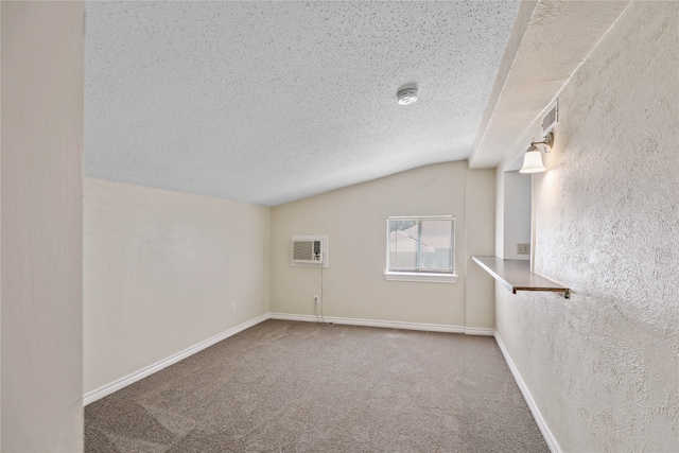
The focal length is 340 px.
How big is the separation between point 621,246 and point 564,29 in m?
0.90

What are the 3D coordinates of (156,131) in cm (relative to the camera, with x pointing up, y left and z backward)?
(55, 106, -194)

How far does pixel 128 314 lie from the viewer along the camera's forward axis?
2.83 metres

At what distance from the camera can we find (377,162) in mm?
3746

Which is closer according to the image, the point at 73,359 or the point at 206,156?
the point at 73,359

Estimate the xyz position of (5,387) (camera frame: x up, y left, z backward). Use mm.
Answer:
(-180, 372, -376)

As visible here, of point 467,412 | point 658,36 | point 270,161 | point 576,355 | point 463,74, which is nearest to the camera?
point 658,36

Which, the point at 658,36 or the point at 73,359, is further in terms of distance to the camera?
the point at 658,36

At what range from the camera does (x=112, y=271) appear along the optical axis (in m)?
2.69

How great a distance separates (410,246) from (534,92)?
2915 mm

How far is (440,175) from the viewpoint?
4.46 meters

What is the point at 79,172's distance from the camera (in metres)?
0.47

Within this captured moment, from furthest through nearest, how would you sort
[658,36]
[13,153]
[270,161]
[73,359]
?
[270,161] → [658,36] → [73,359] → [13,153]

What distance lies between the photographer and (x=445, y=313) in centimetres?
442

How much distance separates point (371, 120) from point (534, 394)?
2.28 metres

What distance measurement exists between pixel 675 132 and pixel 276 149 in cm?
226

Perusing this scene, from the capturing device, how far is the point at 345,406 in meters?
2.50

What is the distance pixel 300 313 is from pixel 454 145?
3095 mm

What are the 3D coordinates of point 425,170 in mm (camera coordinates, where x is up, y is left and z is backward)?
(754, -1160, -4520)

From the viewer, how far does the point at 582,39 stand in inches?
57.2

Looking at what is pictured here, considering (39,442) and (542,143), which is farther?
(542,143)

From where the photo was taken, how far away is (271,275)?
509 centimetres

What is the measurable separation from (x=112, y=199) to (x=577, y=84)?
3.21 meters
